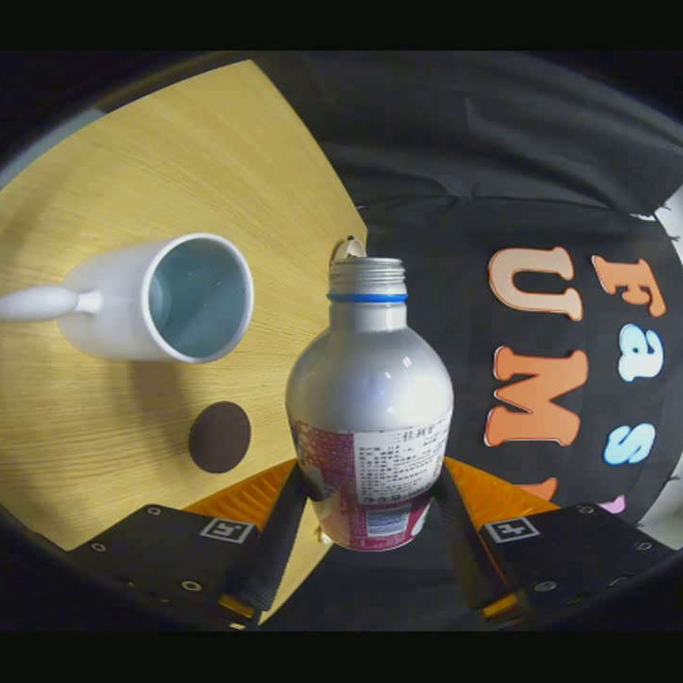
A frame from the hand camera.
1. Not the length, the width: how wide is the silver bottle (cm)? Answer in a sentence.
The width across the silver bottle works out to 6.1 centimetres.
2. How far does the silver bottle lie from the point of view of this shot (cm)? Answer in a sentence.
The silver bottle sits 9.5 centimetres from the camera.
